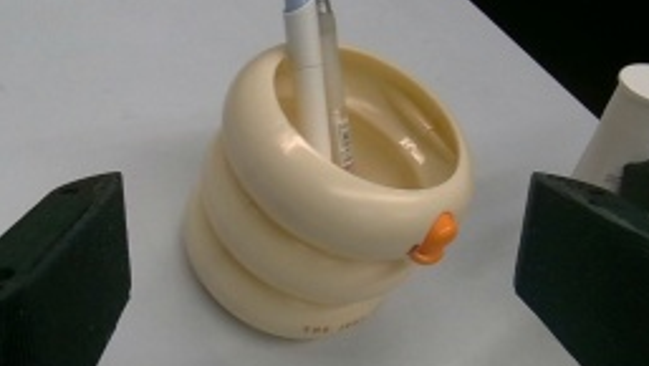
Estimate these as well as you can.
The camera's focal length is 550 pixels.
> Identify whichever of the white tube at (632, 119) and the cream ringed holder at (327, 203) lies farther from the camera.
white tube
> need distance the spot at (34, 190) to the white tube at (632, 119)
In mm, please.
251
> Work out how far the spot at (599, 359) is from the camera's viewpoint. In mm, please.
88
